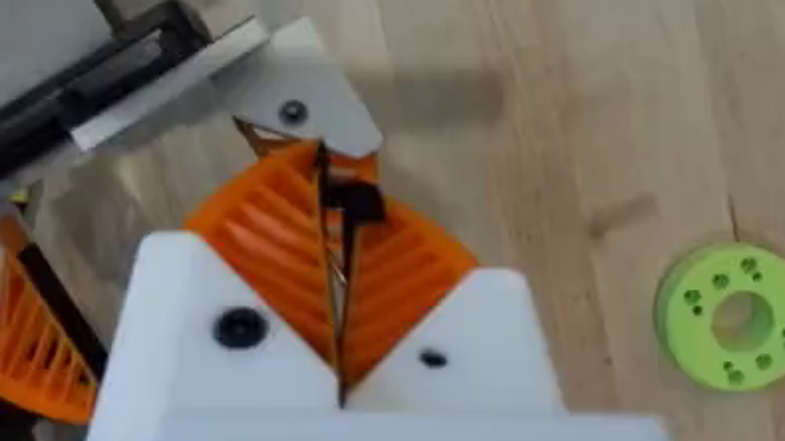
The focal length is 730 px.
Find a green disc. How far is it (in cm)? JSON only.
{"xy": [736, 360], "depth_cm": 42.9}
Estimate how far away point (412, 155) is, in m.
0.434
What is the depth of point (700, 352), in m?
0.429
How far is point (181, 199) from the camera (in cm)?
43.4
